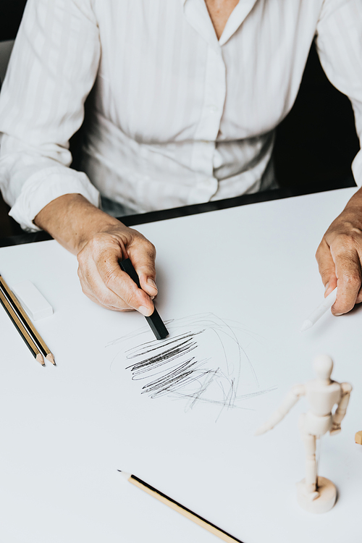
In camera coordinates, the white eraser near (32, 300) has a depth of 85.7 centimeters.
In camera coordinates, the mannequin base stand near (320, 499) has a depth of 62.0 centimeters.
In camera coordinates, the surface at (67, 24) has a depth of 103.9 centimeters.
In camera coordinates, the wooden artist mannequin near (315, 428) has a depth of 57.2 centimeters.
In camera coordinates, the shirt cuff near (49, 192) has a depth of 101.8 centimeters.
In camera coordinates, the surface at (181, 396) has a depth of 73.5 centimeters.
